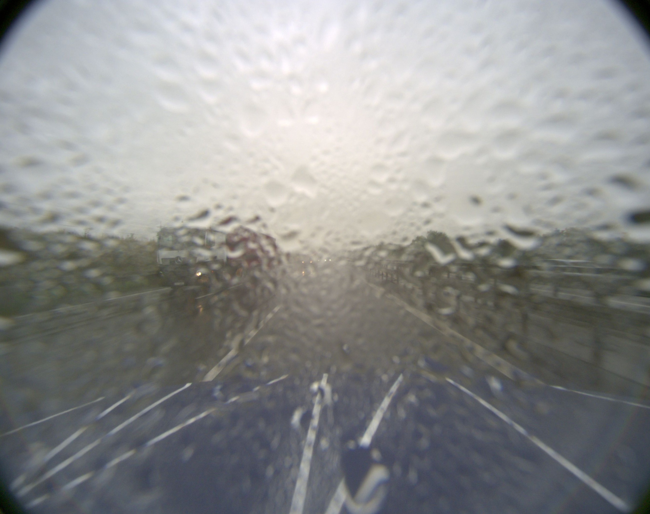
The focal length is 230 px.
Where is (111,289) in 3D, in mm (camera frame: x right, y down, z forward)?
(-12155, 1701, 12914)

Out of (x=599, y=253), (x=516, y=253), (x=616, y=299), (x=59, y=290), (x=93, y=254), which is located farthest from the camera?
(x=516, y=253)

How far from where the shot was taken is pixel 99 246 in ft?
62.9

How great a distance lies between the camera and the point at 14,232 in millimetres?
13750

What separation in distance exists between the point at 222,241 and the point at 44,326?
26.5ft

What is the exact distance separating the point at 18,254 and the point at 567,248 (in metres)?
50.2

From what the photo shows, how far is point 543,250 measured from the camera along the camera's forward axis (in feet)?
107

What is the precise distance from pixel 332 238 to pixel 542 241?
131 feet

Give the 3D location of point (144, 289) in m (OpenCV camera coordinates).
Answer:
(-11.87, 1.97, 14.88)

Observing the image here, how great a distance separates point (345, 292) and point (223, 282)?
24.3 feet

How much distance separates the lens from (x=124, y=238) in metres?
23.4

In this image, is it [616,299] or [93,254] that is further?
[93,254]

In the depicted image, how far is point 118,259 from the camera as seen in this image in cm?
1920

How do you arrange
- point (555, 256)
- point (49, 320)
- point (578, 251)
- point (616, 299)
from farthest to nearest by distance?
point (555, 256), point (578, 251), point (49, 320), point (616, 299)

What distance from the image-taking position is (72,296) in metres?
10.8

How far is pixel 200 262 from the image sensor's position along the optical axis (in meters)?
11.4

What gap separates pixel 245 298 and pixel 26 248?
15.5m

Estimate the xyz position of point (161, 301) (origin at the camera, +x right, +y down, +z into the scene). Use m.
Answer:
(-6.66, 1.71, 9.26)

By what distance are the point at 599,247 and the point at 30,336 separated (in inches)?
1573

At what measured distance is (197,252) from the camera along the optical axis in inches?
449

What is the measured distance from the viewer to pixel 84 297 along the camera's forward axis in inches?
440

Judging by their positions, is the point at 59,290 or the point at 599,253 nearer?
the point at 59,290

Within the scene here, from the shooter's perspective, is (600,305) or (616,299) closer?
(616,299)
